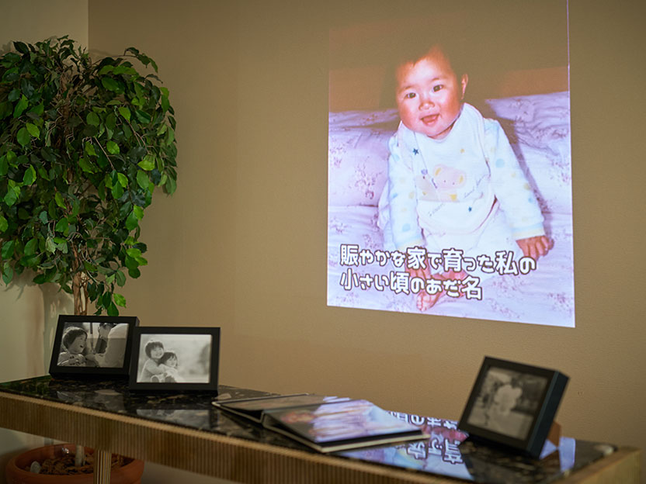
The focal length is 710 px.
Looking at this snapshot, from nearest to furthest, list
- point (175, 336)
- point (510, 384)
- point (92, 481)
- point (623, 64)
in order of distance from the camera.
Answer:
point (510, 384) → point (175, 336) → point (623, 64) → point (92, 481)

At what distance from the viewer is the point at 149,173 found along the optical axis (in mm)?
3366

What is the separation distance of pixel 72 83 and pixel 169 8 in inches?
27.5

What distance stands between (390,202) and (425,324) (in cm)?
54

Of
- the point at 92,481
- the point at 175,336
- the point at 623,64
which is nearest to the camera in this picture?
the point at 175,336

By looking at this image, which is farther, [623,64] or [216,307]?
[216,307]

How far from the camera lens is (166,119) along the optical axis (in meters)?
3.66

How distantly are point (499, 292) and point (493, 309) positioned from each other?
7cm

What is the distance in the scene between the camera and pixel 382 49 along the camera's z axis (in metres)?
3.03

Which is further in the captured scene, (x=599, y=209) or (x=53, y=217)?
(x=53, y=217)

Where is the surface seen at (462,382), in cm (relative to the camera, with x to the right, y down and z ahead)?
(56, 57, 284)

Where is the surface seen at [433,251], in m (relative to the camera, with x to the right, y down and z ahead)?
(0.45, 0.04, 2.91)

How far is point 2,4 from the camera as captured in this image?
3402 mm

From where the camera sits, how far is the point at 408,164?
9.71 feet

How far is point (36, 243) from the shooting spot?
10.2ft

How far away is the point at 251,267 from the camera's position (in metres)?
3.42

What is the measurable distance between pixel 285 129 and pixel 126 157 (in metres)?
0.74

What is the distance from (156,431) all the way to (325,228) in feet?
5.23

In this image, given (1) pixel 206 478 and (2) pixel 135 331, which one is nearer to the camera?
(2) pixel 135 331

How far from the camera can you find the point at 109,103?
10.3 feet

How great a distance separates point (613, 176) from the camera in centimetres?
251

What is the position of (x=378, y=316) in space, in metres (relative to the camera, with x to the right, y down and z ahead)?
(0.24, 0.32, 3.04)

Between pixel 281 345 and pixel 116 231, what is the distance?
3.12 ft
